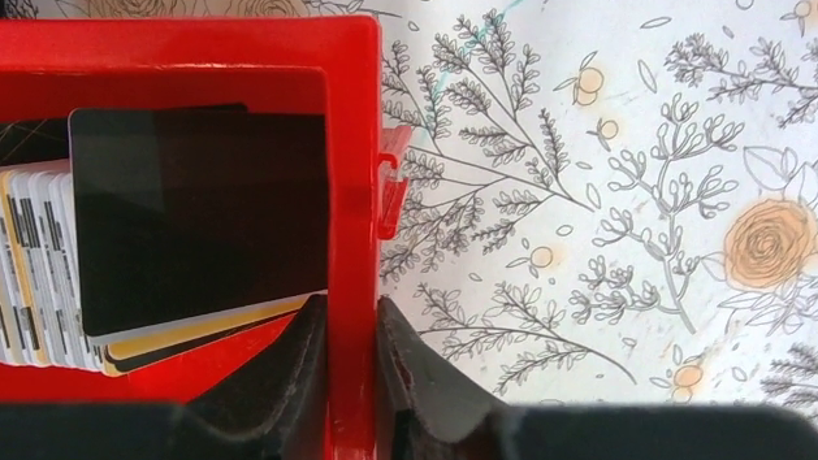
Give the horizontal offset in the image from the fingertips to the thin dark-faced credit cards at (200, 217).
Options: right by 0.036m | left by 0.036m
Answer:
left by 0.036m
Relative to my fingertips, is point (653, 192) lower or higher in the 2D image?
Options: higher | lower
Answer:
higher
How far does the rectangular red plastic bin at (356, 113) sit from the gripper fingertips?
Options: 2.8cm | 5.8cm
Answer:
5.8cm
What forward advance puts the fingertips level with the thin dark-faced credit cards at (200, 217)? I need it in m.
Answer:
0.010m
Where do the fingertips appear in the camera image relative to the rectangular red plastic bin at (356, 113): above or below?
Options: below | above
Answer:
below
